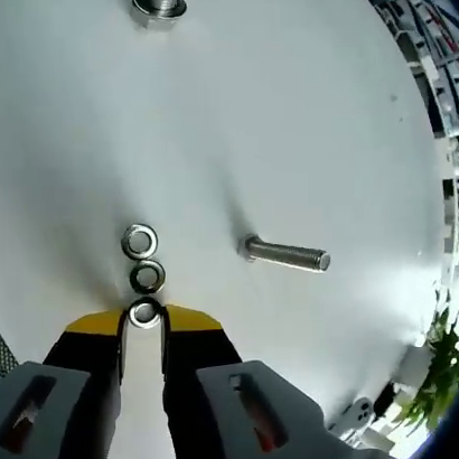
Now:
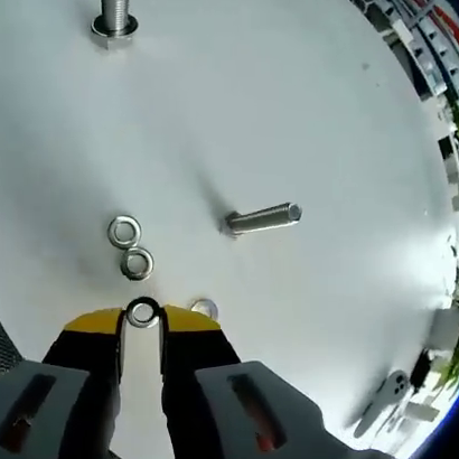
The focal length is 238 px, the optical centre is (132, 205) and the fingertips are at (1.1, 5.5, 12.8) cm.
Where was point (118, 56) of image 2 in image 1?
[157, 39]
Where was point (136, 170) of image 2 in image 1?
[161, 174]
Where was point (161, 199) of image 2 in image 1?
[184, 211]
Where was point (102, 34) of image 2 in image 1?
[144, 10]
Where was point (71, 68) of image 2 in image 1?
[102, 43]
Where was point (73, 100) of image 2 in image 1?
[100, 81]
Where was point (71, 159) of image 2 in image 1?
[89, 151]
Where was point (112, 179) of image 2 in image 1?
[133, 181]
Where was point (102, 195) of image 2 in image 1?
[120, 198]
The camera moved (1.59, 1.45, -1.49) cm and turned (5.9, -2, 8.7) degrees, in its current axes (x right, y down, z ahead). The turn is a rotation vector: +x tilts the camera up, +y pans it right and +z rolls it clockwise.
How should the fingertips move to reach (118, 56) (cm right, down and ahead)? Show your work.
Match in image 1: (157, 39)
Lens distortion: too large to triangulate
Depth by eye ~ 15.3 cm
Right of the camera ~ -1.1 cm
Down from the camera ~ -11.1 cm
From the fingertips = (right, down, depth) - fingertips = (-1.1, -11.1, 15.3) - (1.1, 5.5, 12.8) = (-2.2, -16.6, 2.5) cm
Between the fingers? no
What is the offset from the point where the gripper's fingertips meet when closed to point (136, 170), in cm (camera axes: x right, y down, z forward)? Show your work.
Match in image 1: (161, 174)
Lens distortion: small
Corrected for the turn = (161, 174) rotated by (-5.9, 2, -8.7) degrees = (166, 194)
Parallax in x = 166 - 136 = 30 px
Pixels from centre = 166 - 132 = 34 px
Depth = (focal length * move right - pixels from centre * move ahead) / parallax = (238 * 1.59 - 34 * (-1.49)) / 30 = (378.42 - (-50.66)) / 30 = 429.08 / 30 = 14.3 cm
Right of the camera = (x - centre x) * depth / focal length = (136 - 132) * 14.3 / 238 = 0.2 cm
Down from the camera = (y - centre y) * depth / focal length = (170 - 205) * 14.3 / 238 = -2.1 cm
From the fingertips = (right, down, depth) - fingertips = (0.2, -2.1, 14.3) - (1.1, 5.5, 12.8) = (-0.9, -7.6, 1.5) cm
Between the fingers? no
